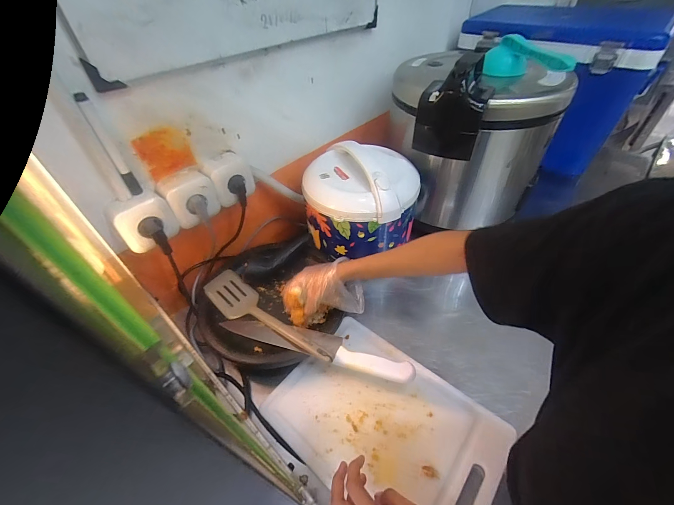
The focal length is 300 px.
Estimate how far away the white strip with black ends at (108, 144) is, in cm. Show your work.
Endpoints: (77, 92), (138, 195)
Real size ≈ 17.4 cm
Size in pixels = √((138 − 77)² + (195 − 92)²) = 120 px
Depth = focal length × real size / size in pixels = 300 × 17.4 / 120 = 43.5 cm
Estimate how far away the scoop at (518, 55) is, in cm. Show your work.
Endpoints: (483, 62), (576, 62)
Real size ≈ 17.8 cm
Size in pixels = 576 − 483 = 93 px
Depth = focal length × real size / size in pixels = 300 × 17.8 / 93 = 57.4 cm
